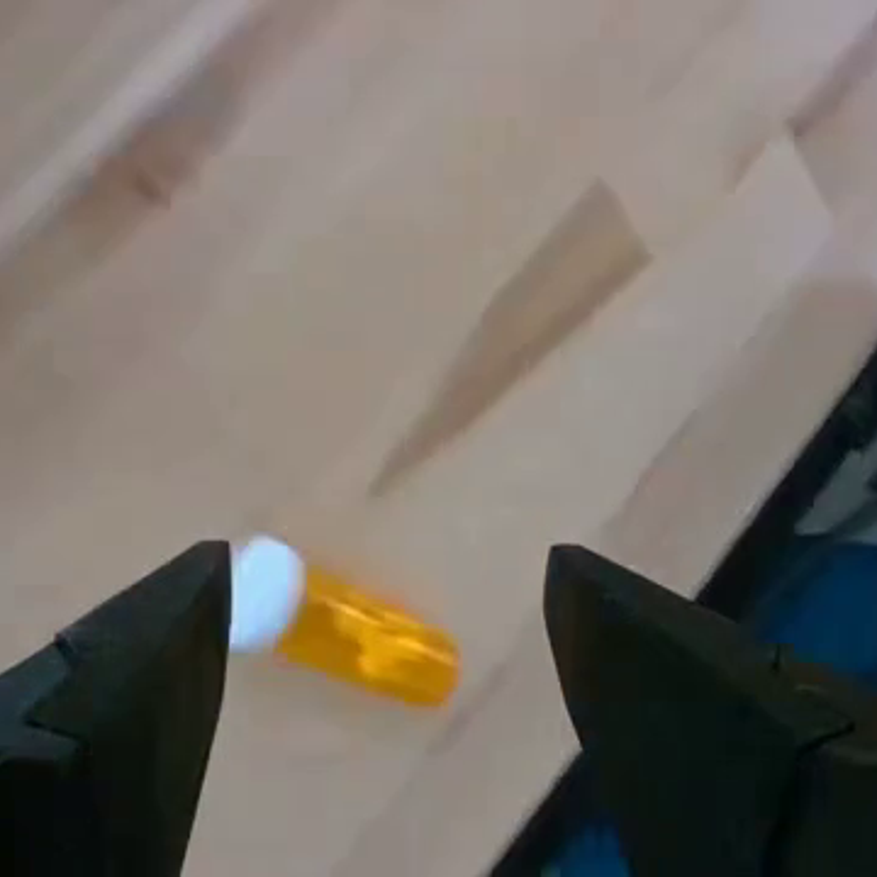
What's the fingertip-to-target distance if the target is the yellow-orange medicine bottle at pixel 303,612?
approx. 9 centimeters
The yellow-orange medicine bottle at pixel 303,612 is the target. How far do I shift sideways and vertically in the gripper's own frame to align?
left 2 centimeters and down 5 centimeters
